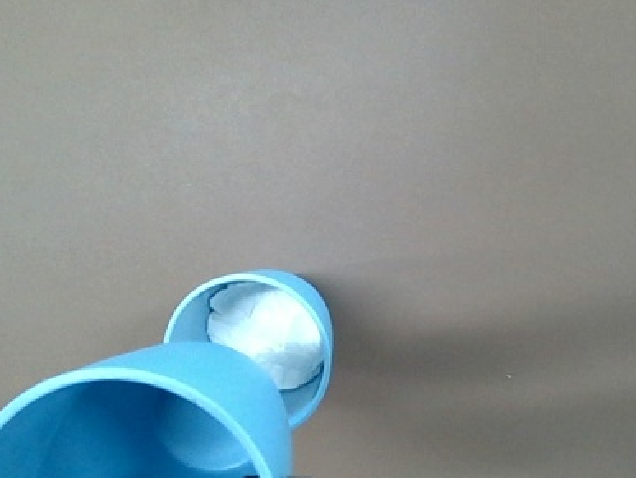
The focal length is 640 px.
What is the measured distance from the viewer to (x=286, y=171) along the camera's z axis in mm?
392

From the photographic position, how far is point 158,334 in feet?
1.33

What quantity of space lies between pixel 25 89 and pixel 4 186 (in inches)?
2.47

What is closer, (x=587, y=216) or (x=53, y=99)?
(x=587, y=216)

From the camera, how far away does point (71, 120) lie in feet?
1.32

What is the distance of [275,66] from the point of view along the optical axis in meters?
0.39

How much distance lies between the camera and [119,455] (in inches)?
8.18

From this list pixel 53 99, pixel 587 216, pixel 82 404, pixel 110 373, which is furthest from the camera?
pixel 53 99

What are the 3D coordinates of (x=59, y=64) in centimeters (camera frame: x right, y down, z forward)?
(-16.0, -10.8, 40.2)

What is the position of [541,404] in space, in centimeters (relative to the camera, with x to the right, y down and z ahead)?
(13.8, 10.2, 38.3)

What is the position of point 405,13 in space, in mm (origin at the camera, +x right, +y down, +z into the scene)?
(51, -131, 380)

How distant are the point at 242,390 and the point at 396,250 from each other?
0.23m

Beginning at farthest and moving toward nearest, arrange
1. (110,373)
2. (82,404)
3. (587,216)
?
(587,216)
(82,404)
(110,373)

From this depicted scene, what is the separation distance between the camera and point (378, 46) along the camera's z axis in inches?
15.05

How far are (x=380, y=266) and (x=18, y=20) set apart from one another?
271mm

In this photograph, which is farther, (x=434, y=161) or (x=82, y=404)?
(x=434, y=161)

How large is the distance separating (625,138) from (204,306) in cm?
25.9

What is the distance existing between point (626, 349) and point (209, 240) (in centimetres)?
26.3

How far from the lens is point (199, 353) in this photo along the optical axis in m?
0.19

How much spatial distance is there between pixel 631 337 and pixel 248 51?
28.7 centimetres

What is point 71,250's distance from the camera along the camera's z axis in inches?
16.08

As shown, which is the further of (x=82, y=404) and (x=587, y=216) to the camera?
(x=587, y=216)

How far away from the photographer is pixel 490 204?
0.38m
